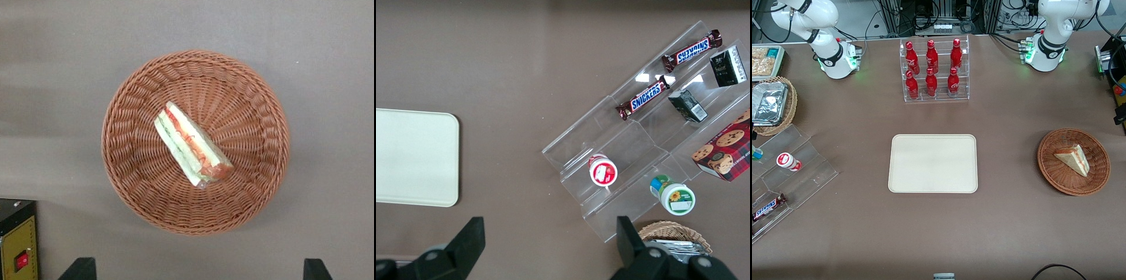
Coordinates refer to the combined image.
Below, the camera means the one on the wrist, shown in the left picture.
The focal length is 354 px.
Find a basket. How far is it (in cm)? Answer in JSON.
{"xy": [197, 207], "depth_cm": 60.3}
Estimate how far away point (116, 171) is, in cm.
56.5
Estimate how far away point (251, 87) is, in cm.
54.4
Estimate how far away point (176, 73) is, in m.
0.554
